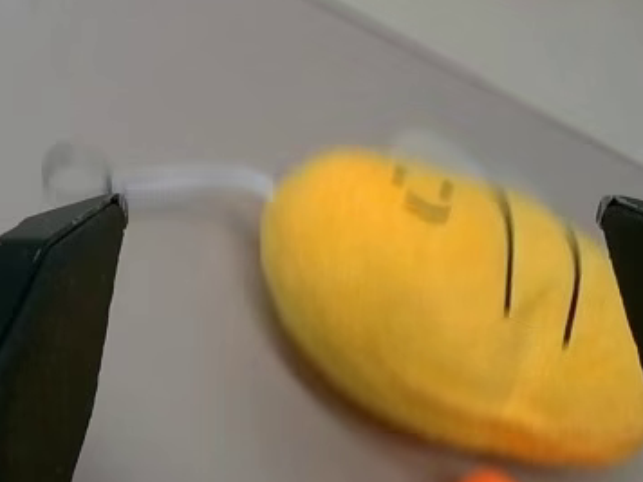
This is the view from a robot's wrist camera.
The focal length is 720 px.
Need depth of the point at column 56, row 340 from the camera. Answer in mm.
Around 76mm
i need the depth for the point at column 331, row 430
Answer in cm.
Around 17.0cm
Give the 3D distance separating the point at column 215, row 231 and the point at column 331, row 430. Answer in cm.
Around 5.7cm
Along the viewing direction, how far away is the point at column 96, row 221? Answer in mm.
Around 90mm
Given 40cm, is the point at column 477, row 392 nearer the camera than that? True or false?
True
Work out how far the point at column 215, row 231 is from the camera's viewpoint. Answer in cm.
Around 18.5cm
